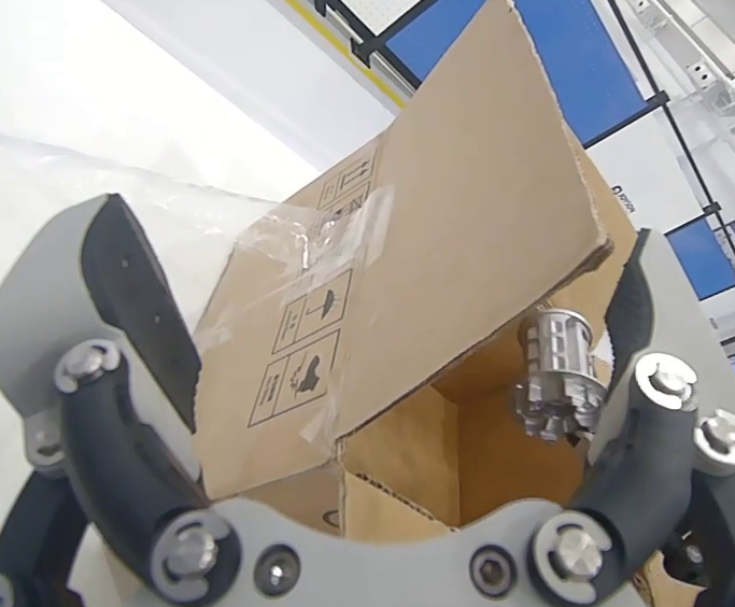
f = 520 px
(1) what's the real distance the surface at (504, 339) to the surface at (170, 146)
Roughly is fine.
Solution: 34cm
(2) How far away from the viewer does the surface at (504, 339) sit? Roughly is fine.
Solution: 49cm
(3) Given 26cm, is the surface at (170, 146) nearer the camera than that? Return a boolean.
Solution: false
